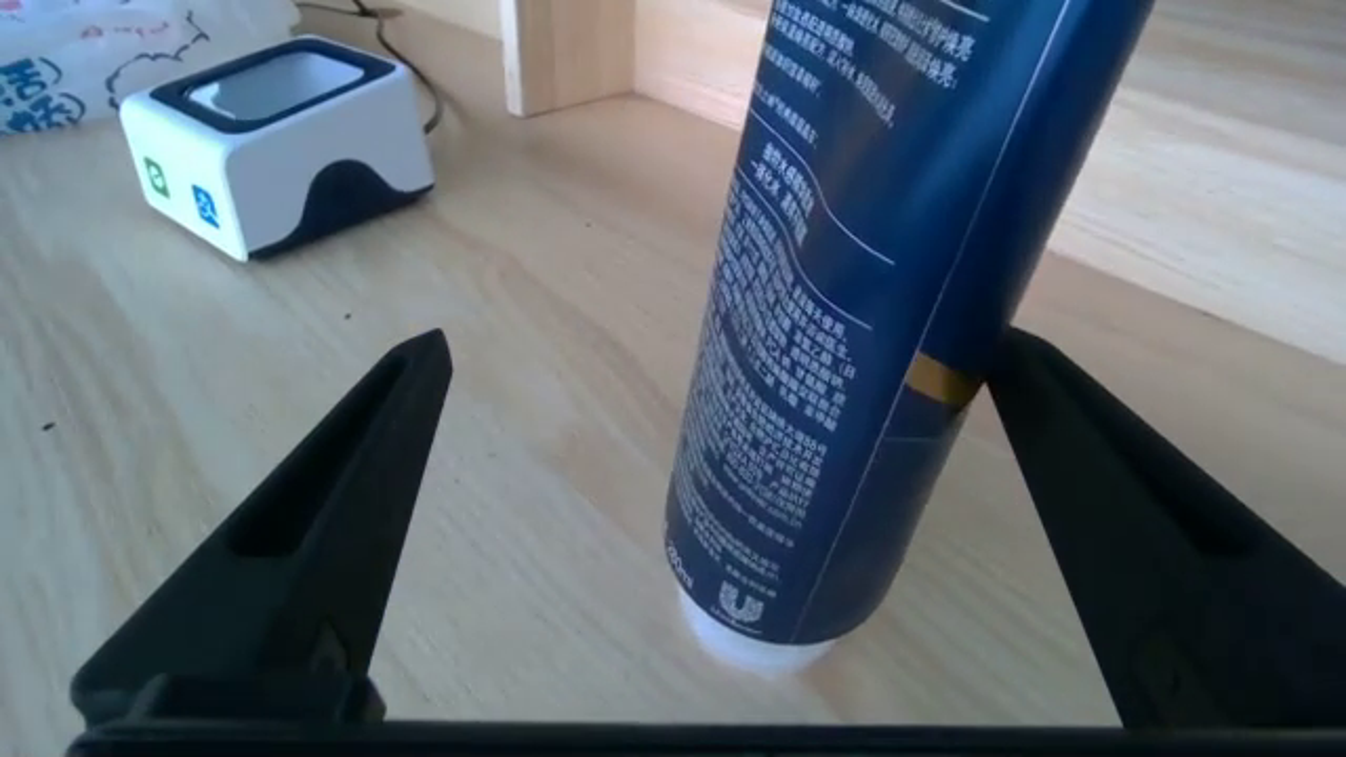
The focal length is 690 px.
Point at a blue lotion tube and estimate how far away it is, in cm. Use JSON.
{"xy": [928, 106], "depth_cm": 8.2}
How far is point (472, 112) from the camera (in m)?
0.483
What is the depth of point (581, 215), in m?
0.369
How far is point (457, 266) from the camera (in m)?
0.325
